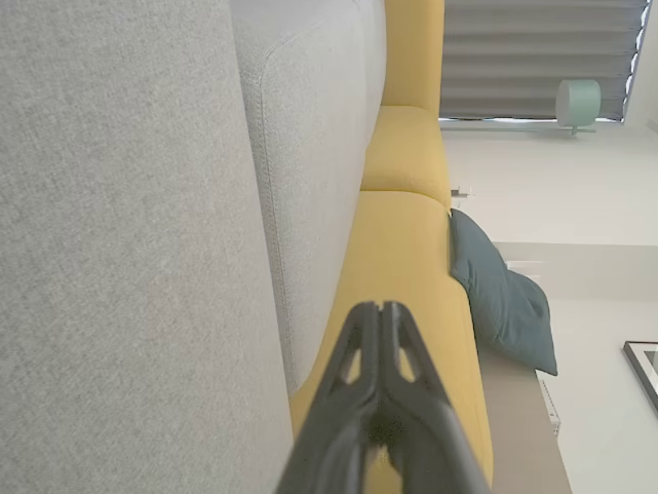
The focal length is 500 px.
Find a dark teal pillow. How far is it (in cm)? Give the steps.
Position in the image: (506, 299)
Endpoints: (474, 222), (530, 367)
Size in the image = sqrt((530 - 474)**2 + (367 - 222)**2) = 155 px
True size ~ 45.9 cm
Distance from the camera = focal length * true size / size in the image = 500 * 45.9 / 155 = 148.1 cm
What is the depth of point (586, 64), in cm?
347.4
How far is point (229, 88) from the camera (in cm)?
36.0
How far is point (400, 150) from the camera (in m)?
2.044
